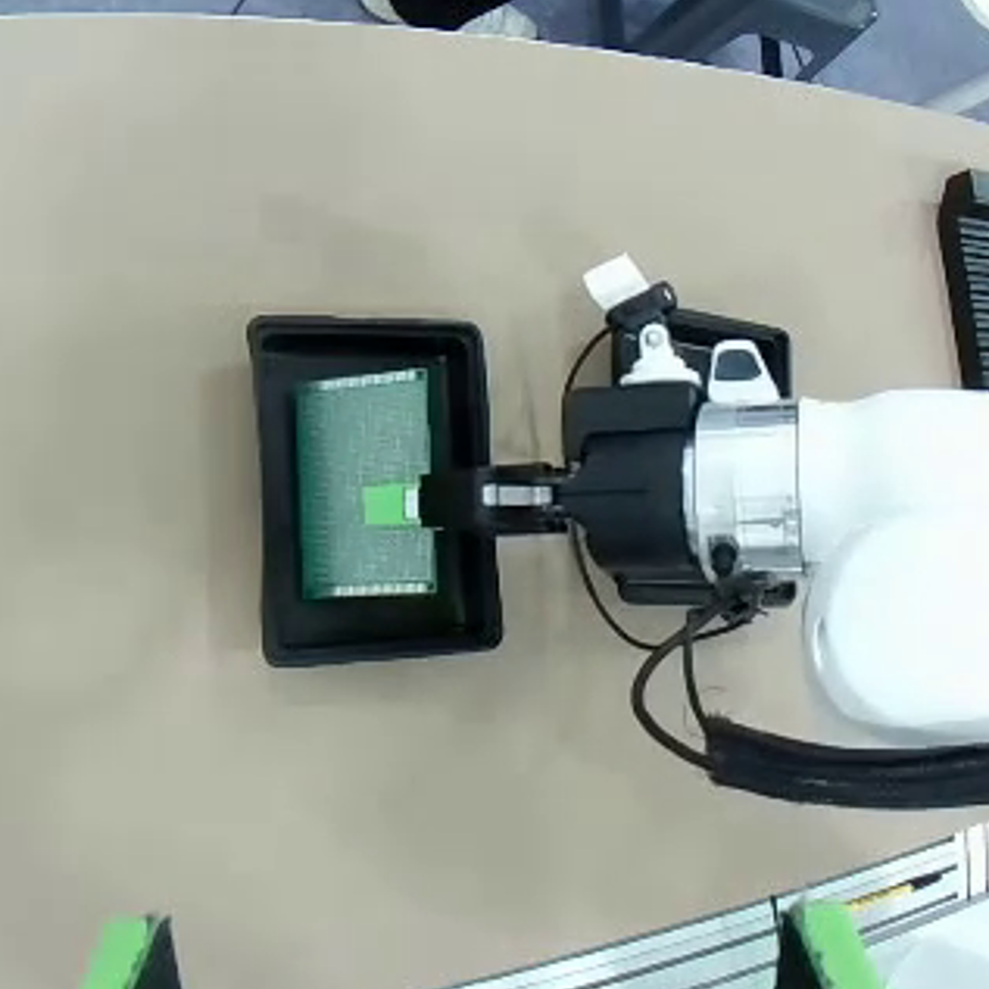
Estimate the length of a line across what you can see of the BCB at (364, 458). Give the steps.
True size ≈ 12.4 cm
Endpoints: (362, 376), (368, 595)
Size in the image = √((368 − 362)² + (595 − 376)²) = 219 px
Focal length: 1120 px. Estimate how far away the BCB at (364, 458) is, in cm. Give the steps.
Depth = focal length × true size ÷ size in the image = 1120 × 12.4 ÷ 219 = 63.4 cm
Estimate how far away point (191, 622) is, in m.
0.599
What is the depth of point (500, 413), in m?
0.677
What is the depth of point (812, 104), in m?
0.792
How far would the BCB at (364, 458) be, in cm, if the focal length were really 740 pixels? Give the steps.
Depth = focal length × true size ÷ size in the image = 740 × 12.4 ÷ 219 = 41.9 cm
